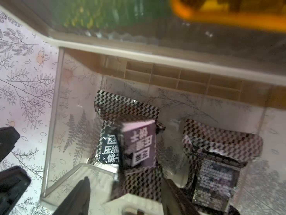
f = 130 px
Is the black packet located at <139, 140> at a distance of less than 6 cm from the tips of the gripper fingers?

Yes

